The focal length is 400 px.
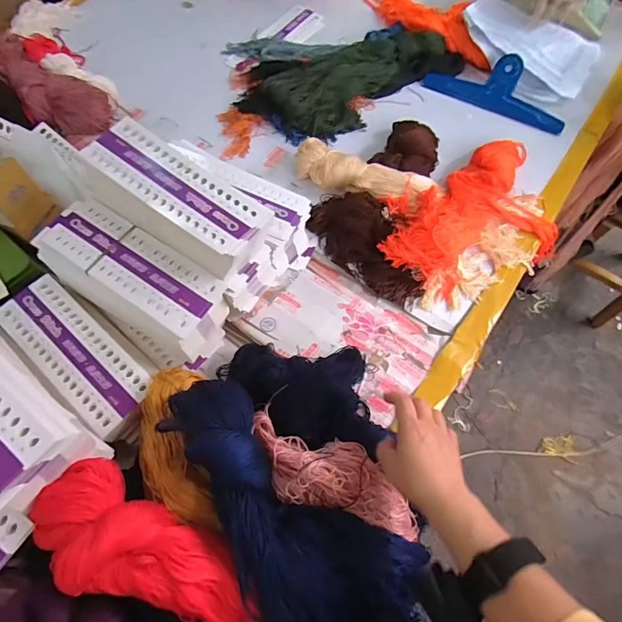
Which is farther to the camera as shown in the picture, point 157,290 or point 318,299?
point 318,299

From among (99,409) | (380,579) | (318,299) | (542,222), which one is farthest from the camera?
(542,222)

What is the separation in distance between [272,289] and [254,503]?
33.6cm

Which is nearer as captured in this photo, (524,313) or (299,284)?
(299,284)

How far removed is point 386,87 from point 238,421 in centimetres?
75.7

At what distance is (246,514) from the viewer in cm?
39.1

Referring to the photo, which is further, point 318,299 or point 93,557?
point 318,299

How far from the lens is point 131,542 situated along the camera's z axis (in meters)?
0.365

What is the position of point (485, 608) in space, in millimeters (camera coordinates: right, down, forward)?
(141, 239, 324)

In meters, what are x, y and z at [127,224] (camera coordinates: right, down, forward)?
(-0.247, -0.116, 0.543)

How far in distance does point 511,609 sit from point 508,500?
1051 millimetres

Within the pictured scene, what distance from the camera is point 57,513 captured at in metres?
0.373

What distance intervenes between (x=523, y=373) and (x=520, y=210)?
0.838 meters

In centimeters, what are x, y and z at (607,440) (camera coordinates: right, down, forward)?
(95.5, 41.7, 130.1)

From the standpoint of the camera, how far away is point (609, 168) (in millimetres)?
1008

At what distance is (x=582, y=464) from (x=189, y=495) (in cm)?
124.5

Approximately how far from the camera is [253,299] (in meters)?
0.607

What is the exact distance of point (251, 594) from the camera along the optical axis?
371 mm

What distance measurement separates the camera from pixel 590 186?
1.065 m

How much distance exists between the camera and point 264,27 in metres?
0.947

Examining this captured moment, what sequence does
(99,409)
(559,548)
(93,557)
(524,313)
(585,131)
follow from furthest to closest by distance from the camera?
1. (524,313)
2. (559,548)
3. (585,131)
4. (99,409)
5. (93,557)

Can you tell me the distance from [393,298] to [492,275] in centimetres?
18.1

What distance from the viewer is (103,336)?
0.527 metres
